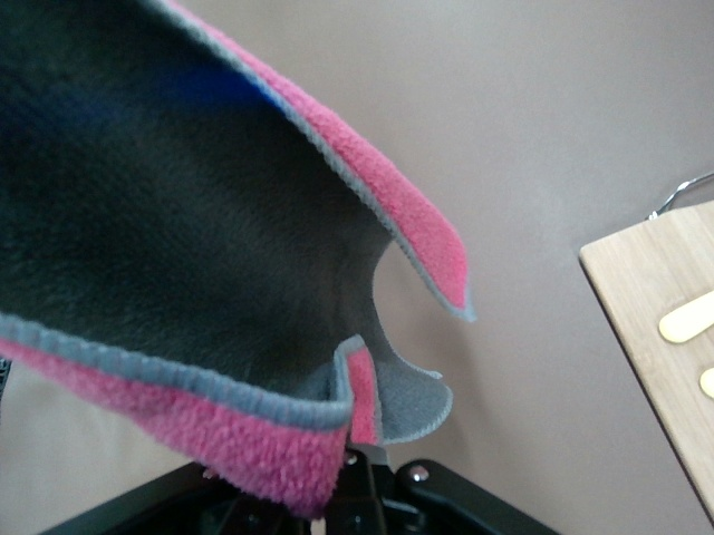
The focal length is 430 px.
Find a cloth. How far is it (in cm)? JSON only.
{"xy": [201, 268], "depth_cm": 17.9}
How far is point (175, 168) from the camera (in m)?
0.171
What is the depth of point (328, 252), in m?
0.205
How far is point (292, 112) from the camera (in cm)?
11.4
